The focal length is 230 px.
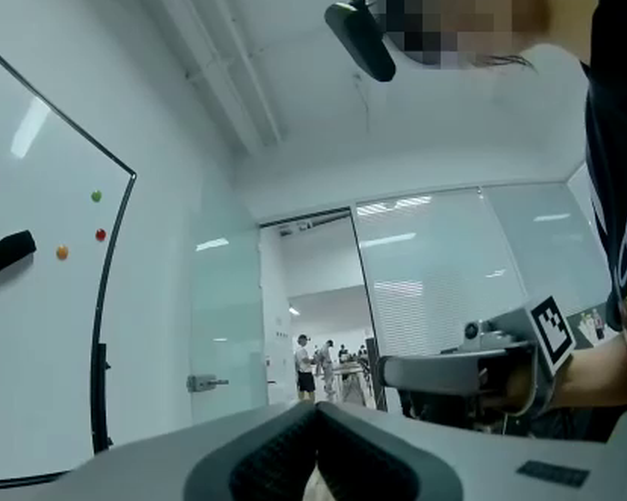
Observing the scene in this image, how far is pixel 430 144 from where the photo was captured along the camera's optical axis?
2162mm

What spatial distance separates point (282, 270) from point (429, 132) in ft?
9.238

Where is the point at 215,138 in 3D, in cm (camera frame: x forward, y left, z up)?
(216.3, 97.6, 116.2)

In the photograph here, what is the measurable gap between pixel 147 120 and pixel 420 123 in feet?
8.266

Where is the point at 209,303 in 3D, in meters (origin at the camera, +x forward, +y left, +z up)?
(1.050, 0.516, -0.253)

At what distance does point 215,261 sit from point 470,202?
206.9 centimetres

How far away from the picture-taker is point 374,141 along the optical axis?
2283 millimetres

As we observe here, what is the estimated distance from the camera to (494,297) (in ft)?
4.799

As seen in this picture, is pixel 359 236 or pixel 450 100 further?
pixel 450 100

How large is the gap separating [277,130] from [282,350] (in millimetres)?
2531

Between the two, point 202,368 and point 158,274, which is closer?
point 202,368

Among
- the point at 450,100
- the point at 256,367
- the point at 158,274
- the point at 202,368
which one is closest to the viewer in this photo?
the point at 202,368

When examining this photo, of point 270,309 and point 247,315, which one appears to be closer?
point 247,315

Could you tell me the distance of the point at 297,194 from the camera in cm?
214.7

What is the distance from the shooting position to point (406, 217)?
1841 millimetres

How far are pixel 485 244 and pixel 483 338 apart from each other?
191.6 centimetres

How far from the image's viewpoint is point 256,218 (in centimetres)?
208.1

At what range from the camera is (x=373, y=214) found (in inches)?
74.80

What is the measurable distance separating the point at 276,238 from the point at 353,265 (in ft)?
4.453

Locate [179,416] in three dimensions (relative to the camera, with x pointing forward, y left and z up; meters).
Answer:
(0.911, 0.727, -0.864)

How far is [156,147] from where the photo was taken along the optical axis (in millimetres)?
1281

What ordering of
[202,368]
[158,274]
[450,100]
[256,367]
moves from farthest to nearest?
[450,100], [256,367], [158,274], [202,368]

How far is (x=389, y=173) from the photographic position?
81.97 inches
